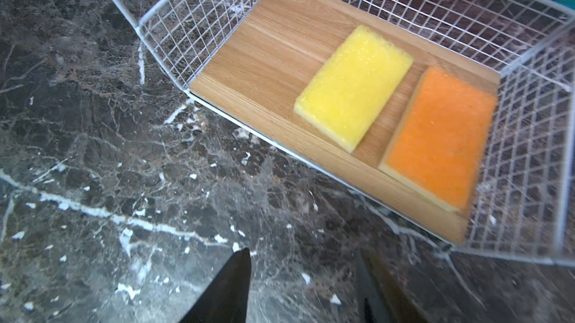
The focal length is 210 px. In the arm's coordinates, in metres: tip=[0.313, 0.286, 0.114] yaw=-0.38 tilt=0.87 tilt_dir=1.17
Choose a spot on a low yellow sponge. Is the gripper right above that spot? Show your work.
Low yellow sponge: at (343, 99)
Going straight down, the gripper lands at: (296, 248)
Error right in the image ≈ 0.044 m
Error up in the image ≈ 0.120 m
Image right, in the arm's axes = (cos(yaw), sin(yaw)) = (cos(-0.38), sin(-0.38)) = (0.929, -0.371)
Image up, in the arm's axes = (-sin(yaw), cos(yaw)) = (0.371, 0.929)
Move = error right × image right + error up × image up = 0.044 × (0.929, -0.371) + 0.120 × (0.371, 0.929) = (0.085, 0.095) m
New position = tip + move = (0.313, 0.286) + (0.085, 0.095) = (0.398, 0.381) m
Distance to move = √(0.085² + 0.095²) = 0.127 m
Lined up (within 0.02 m)? 0.127 ≥ 0.02, so no
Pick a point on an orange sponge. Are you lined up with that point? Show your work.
Orange sponge: at (433, 153)
Going straight down, the gripper lands at: (296, 248)
Error right in the image ≈ 0.121 m
Error up in the image ≈ 0.071 m
Image right, in the arm's axes = (cos(yaw), sin(yaw)) = (cos(-0.38), sin(-0.38)) = (0.929, -0.371)
Image up, in the arm's axes = (-sin(yaw), cos(yaw)) = (0.371, 0.929)
Move = error right × image right + error up × image up = 0.121 × (0.929, -0.371) + 0.071 × (0.371, 0.929) = (0.139, 0.021) m
New position = tip + move = (0.313, 0.286) + (0.139, 0.021) = (0.452, 0.307) m
Distance to move = √(0.139² + 0.021²) = 0.141 m
Lined up (within 0.02 m)? 0.141 ≥ 0.02, so no
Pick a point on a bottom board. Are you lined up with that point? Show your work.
Bottom board: at (252, 81)
Going straight down, the gripper lands at: (296, 248)
Error right in the image ≈ -0.047 m
Error up in the image ≈ 0.150 m
Image right, in the arm's axes = (cos(yaw), sin(yaw)) = (cos(-0.38), sin(-0.38)) = (0.929, -0.371)
Image up, in the arm's axes = (-sin(yaw), cos(yaw)) = (0.371, 0.929)
Move = error right × image right + error up × image up = -0.047 × (0.929, -0.371) + 0.150 × (0.371, 0.929) = (0.012, 0.157) m
New position = tip + move = (0.313, 0.286) + (0.012, 0.157) = (0.325, 0.443) m
Distance to move = √(0.012² + 0.157²) = 0.157 m
Lined up (within 0.02 m)? 0.157 ≥ 0.02, so no
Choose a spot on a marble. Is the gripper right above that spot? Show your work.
Marble: at (131, 228)
Going straight down, the gripper lands at: (296, 248)
Error right in the image ≈ -0.144 m
Error up in the image ≈ 0.016 m
Image right, in the arm's axes = (cos(yaw), sin(yaw)) = (cos(-0.38), sin(-0.38)) = (0.929, -0.371)
Image up, in the arm's axes = (-sin(yaw), cos(yaw)) = (0.371, 0.929)
Move = error right × image right + error up × image up = -0.144 × (0.929, -0.371) + 0.016 × (0.371, 0.929) = (-0.128, 0.068) m
New position = tip + move = (0.313, 0.286) + (-0.128, 0.068) = (0.185, 0.354) m
Distance to move = √((-0.128)² + 0.068²) = 0.145 m
Lined up (within 0.02 m)? 0.145 ≥ 0.02, so no
